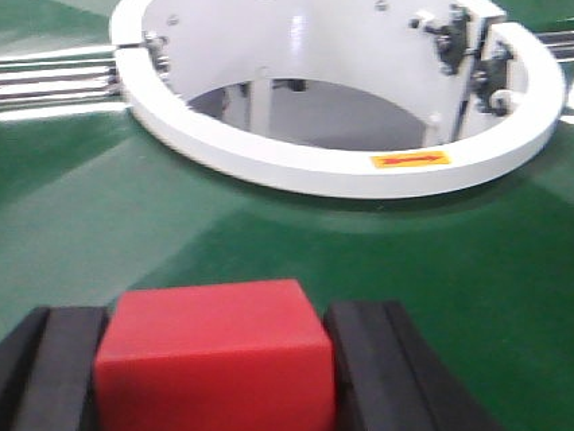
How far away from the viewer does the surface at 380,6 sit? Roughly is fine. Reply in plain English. Its depth is about 1152 mm.
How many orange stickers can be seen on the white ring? There is one orange sticker on the white ring.
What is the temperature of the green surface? Can't tell from the photo.
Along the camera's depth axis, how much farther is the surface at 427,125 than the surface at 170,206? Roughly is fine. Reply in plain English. 488 mm more distance.
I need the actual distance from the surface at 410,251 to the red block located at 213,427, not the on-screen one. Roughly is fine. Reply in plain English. About 564 mm, straight-line.
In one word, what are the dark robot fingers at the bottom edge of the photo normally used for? Grasping
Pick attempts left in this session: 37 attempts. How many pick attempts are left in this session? There are 37 attempts left.
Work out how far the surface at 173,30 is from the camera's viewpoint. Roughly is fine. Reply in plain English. It's about 1065 mm away.
